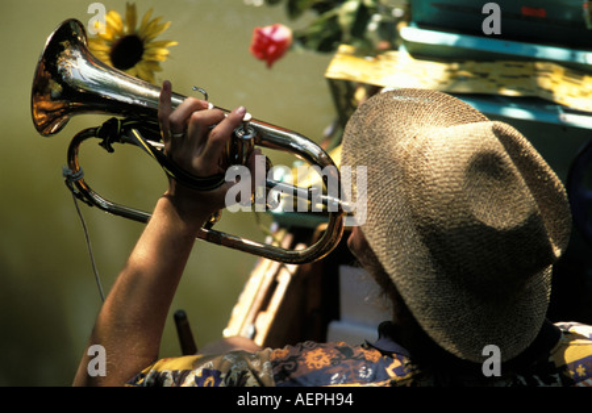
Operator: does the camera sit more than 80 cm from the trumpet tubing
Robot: Yes
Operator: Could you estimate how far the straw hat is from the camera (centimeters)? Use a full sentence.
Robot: The distance between the lens and the straw hat is 94 cm.
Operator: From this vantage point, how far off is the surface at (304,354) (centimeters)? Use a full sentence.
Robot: The depth of the surface at (304,354) is 102 cm.
